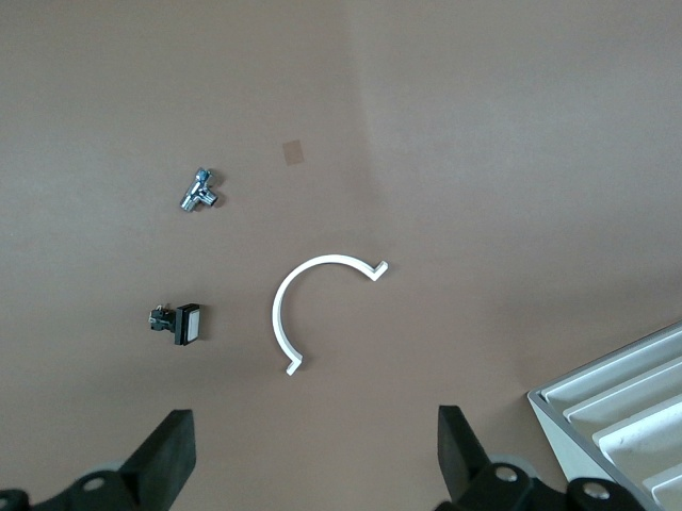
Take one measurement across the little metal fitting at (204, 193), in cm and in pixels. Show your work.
Actual size ≈ 3.6 cm
Opposite edges: (190, 187), (215, 199)
Size in pixels = √((215 − 190)² + (199 − 187)²) = 28 px
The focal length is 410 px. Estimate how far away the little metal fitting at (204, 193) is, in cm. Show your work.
Depth = focal length × actual size ÷ size in pixels = 410 × 3.6 ÷ 28 = 52.7 cm
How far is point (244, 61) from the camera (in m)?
0.529
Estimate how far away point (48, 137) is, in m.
0.537
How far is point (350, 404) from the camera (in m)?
0.581
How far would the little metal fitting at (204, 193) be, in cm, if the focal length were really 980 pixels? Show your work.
Depth = focal length × actual size ÷ size in pixels = 980 × 3.6 ÷ 28 = 126.0 cm
